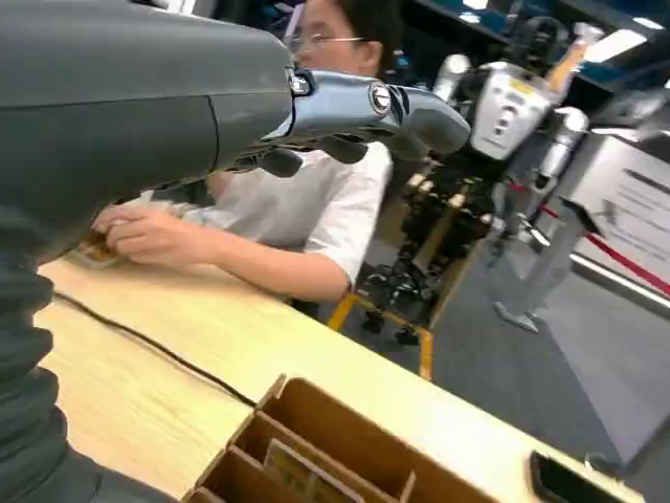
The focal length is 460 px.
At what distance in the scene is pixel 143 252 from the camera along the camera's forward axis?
0.522m

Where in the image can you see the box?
(324, 451)

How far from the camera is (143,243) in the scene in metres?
0.520

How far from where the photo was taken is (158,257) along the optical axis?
0.529 m

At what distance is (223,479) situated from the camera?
0.236 metres
